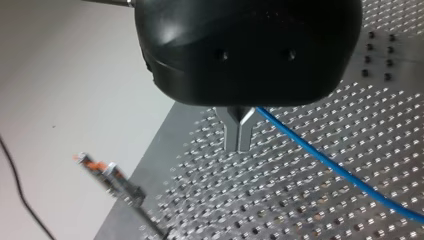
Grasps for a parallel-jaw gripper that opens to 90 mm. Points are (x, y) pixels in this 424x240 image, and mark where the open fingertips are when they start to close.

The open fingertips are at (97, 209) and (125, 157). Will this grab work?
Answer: Yes

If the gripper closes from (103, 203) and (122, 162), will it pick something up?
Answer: Yes

